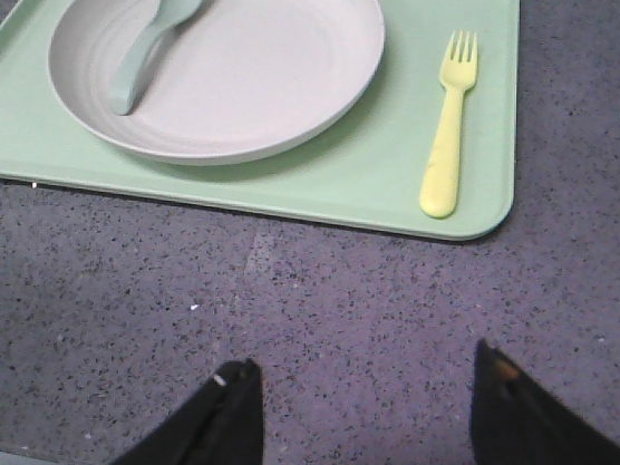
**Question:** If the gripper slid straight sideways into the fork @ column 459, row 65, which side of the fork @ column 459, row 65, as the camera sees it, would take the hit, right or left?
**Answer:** left

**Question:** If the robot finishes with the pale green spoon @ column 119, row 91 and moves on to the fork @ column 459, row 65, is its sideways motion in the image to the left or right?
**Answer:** right

